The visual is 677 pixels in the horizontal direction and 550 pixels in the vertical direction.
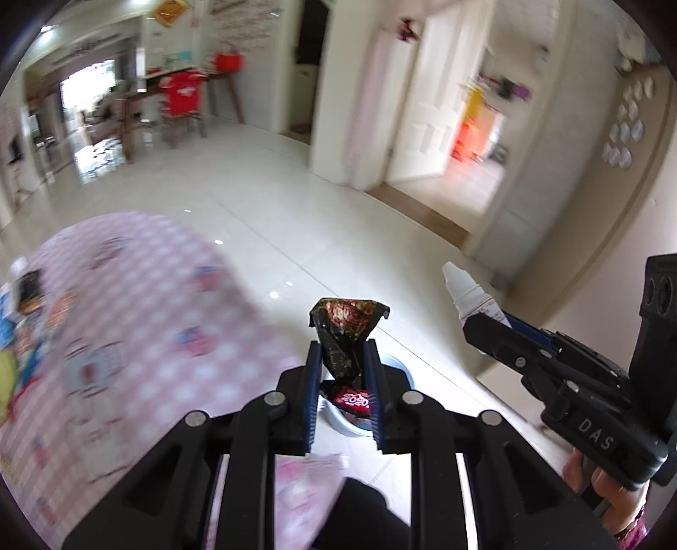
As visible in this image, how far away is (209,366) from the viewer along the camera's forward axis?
0.176m

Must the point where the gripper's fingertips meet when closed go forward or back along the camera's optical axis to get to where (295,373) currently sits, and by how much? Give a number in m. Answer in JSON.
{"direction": "back", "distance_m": 0.041}

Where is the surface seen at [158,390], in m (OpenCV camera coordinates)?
(-0.143, 0.084, 0.152)

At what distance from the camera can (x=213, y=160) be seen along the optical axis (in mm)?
1798

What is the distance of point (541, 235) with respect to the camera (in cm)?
104.3

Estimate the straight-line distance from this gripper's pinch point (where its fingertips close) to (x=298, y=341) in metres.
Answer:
0.850

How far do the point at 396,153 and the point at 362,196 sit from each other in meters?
0.434

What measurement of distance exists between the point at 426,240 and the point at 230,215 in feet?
3.784

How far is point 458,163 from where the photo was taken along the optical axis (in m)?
2.588

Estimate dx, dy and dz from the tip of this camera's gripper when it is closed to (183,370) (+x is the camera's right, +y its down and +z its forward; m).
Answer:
(-0.124, 0.035, 0.038)

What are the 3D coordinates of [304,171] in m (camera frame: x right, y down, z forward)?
(-0.276, -0.822, 1.795)

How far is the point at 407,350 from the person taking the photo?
98.7cm

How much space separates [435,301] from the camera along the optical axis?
3.857 ft

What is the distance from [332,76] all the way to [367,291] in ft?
4.316

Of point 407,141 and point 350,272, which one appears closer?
point 350,272

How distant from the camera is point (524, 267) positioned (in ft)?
3.817

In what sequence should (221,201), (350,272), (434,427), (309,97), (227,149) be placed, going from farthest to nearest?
(309,97)
(227,149)
(221,201)
(350,272)
(434,427)

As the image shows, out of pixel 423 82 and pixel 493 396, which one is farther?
pixel 423 82

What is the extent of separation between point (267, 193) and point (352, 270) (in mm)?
805

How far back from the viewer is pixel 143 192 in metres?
1.436

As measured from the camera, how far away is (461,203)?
189.1 centimetres

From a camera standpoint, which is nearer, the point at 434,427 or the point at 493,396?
the point at 434,427

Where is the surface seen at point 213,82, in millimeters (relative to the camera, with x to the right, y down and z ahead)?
(-1669, -2599, 2324)

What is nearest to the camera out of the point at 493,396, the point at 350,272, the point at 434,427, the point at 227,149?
the point at 434,427

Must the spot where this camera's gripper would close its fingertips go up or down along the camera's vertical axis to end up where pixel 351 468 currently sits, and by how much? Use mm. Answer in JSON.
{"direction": "down", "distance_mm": 563}

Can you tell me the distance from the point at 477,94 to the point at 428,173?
1394 mm

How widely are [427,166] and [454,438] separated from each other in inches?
91.18
